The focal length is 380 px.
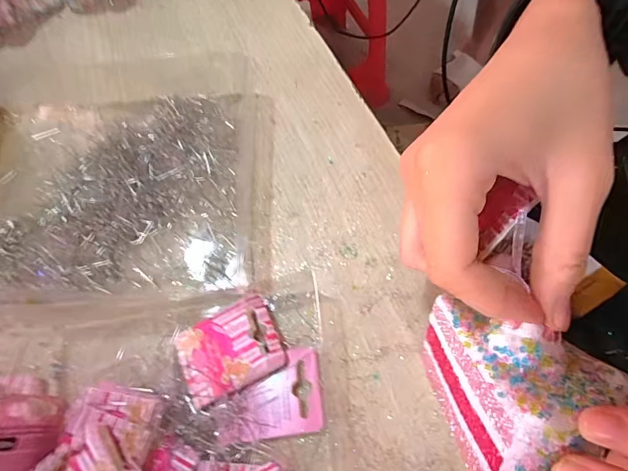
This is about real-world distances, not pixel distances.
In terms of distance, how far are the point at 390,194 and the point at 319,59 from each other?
0.132 m

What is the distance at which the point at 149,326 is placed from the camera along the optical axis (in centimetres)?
24.3

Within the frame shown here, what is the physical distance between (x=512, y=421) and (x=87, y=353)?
0.236 m

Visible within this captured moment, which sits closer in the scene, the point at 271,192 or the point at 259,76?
the point at 271,192

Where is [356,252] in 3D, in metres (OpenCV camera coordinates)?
(0.028, 0.011, 0.249)

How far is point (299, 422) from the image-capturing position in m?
0.208

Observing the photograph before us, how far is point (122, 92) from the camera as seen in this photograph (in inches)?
12.27

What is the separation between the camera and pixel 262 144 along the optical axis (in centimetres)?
28.4

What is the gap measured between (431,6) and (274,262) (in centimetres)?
118.4

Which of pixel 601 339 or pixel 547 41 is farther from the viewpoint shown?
pixel 601 339

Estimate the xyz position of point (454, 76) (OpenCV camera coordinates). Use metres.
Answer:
(0.392, -0.443, 1.047)

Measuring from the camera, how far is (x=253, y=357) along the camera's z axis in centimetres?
21.5

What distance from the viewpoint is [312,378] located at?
0.220 metres

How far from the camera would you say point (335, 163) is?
0.273m

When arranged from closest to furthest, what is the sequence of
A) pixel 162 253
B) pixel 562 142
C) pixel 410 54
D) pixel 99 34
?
pixel 562 142 < pixel 162 253 < pixel 99 34 < pixel 410 54

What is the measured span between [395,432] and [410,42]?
1.170 metres

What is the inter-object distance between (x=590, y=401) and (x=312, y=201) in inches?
7.32

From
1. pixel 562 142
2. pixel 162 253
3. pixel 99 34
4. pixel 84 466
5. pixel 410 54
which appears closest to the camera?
pixel 562 142

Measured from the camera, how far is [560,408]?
0.127 meters

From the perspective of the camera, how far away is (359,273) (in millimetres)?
243

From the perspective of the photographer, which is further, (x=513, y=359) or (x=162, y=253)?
(x=162, y=253)

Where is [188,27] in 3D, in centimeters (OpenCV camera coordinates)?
(-10.8, -18.0, 33.5)

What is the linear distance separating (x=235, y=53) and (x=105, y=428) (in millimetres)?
280
